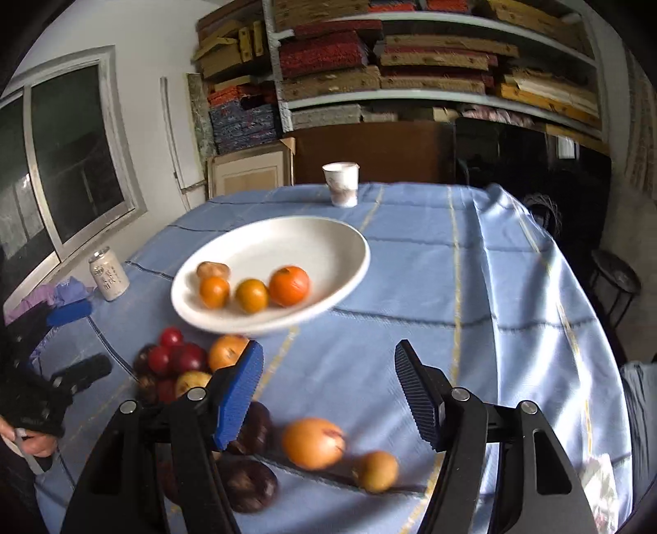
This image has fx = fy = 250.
From the camera, how far is the orange fruit near <313, 443>? A rough figure will do.
0.14 m
Distance between the orange fruit near <313, 443> and the surface at <458, 267> please
A rough figure will do.
0.27 m
Estimate the distance from the camera to the surface at <194, 173>. A rough figure will do.
1.43 m
what is distance between the surface at <296, 88> and the surface at <194, 173>
A rough figure will do.
0.88 m
is the surface at <256, 123> nearer to camera compared to the surface at <296, 88>
no
